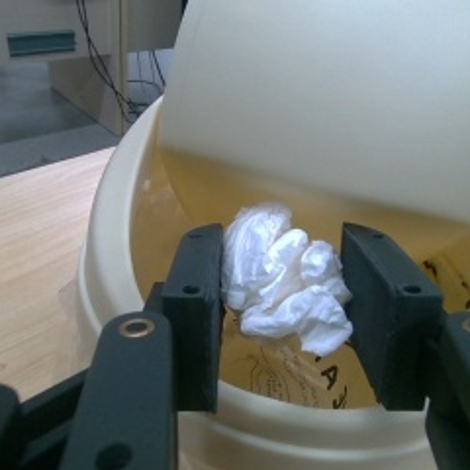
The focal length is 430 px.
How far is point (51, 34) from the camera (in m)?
1.37
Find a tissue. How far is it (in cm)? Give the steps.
Pixel: (284, 288)
Endpoints: (281, 203), (288, 332)
Span in pixels = sqrt((288 - 281)**2 + (332 - 203)**2) = 129 px
True span ~ 2.8 cm
Distance = focal length * true span / span in pixels = 430 * 2.8 / 129 = 9.3 cm
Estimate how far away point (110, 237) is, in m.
0.11
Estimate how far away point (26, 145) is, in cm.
157.1
